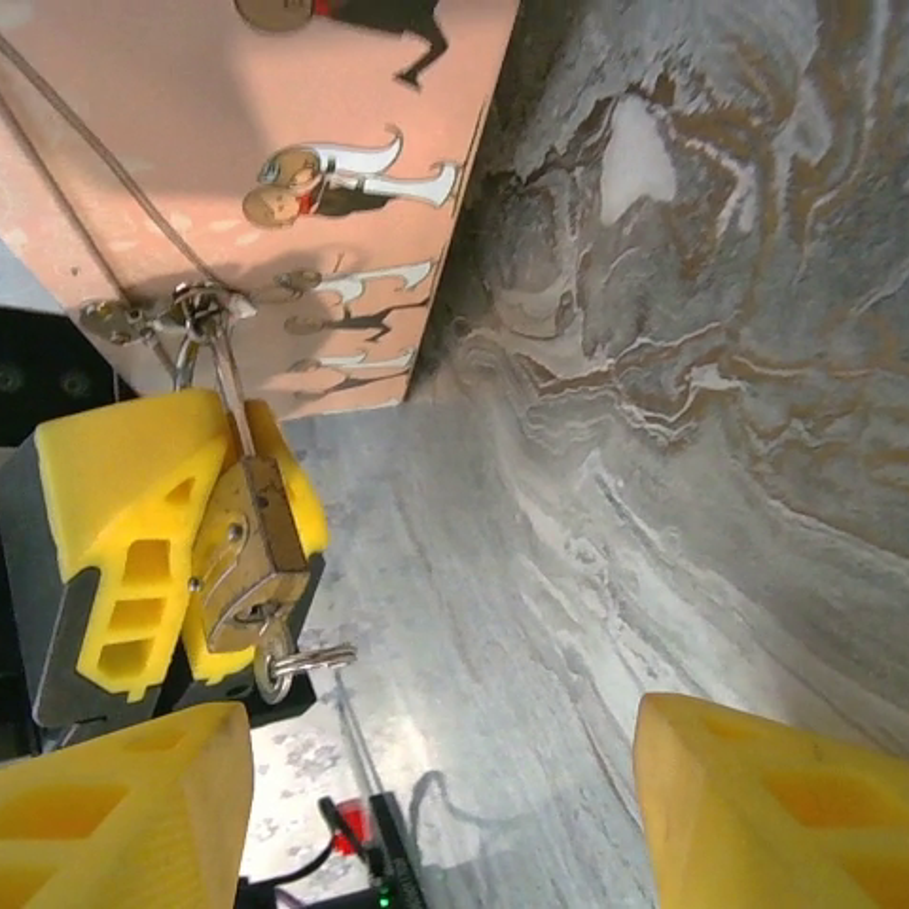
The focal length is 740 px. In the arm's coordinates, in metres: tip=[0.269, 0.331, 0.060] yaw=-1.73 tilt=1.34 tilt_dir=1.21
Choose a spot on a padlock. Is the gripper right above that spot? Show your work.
Padlock: at (247, 553)
Where the gripper would land: (734, 686)
Gap right in the image: about -0.047 m
Gap up in the image: about 0.010 m
Image right, in the arm's axes = (cos(yaw), sin(yaw)) = (cos(-1.73), sin(-1.73)) = (-0.159, -0.987)
Image up, in the arm's axes = (-sin(yaw), cos(yaw)) = (0.987, -0.159)
Move = gap right * image right + gap up * image up = -0.047 * (-0.159, -0.987) + 0.010 * (0.987, -0.159) = (0.017, 0.045) m
Goal = tip + move = (0.269, 0.331) + (0.017, 0.045) = (0.286, 0.376) m
Distance to move = sqrt(0.017^2 + 0.045^2) = 0.048 m
Lined up (within 0.02 m)? 0.048 >= 0.02, so no
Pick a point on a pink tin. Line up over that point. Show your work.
Pink tin: at (188, 114)
Where the gripper would land: (734, 686)
Gap right in the image: about -0.043 m
Gap up in the image: about 0.080 m
Image right, in the arm's axes = (cos(yaw), sin(yaw)) = (cos(-1.73), sin(-1.73)) = (-0.159, -0.987)
Image up, in the arm's axes = (-sin(yaw), cos(yaw)) = (0.987, -0.159)
Move = gap right * image right + gap up * image up = -0.043 * (-0.159, -0.987) + 0.080 * (0.987, -0.159) = (0.086, 0.030) m
Goal = tip + move = (0.269, 0.331) + (0.086, 0.030) = (0.355, 0.361) m
Distance to move = sqrt(0.086^2 + 0.030^2) = 0.091 m
Lined up before moving (within 0.02 m)? 0.091 >= 0.02, so no
